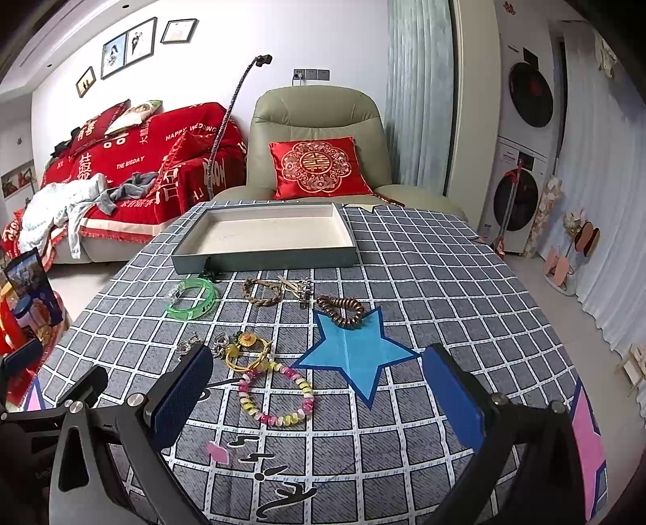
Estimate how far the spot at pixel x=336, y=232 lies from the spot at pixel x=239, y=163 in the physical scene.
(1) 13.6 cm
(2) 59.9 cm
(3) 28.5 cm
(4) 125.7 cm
(4)
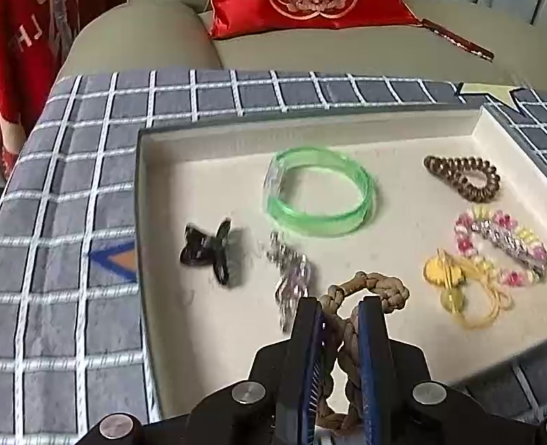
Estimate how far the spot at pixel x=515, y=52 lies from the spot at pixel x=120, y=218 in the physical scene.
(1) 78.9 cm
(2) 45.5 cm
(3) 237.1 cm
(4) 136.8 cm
(1)
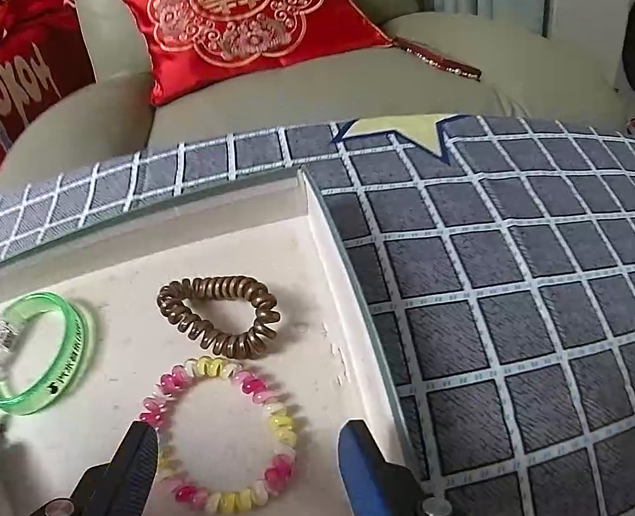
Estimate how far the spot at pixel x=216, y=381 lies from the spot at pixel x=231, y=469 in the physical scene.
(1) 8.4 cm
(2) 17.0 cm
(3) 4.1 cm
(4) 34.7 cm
(3)
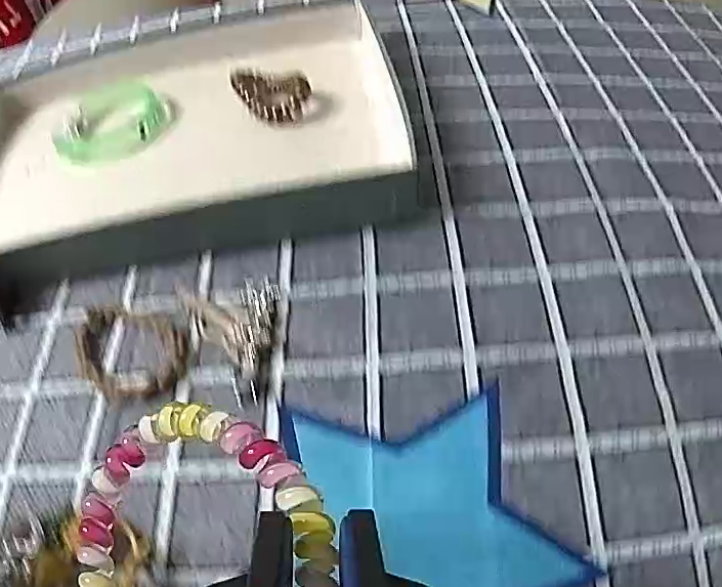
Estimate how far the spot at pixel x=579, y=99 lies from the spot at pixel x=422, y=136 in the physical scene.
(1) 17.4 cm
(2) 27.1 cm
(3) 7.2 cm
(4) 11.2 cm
(4)
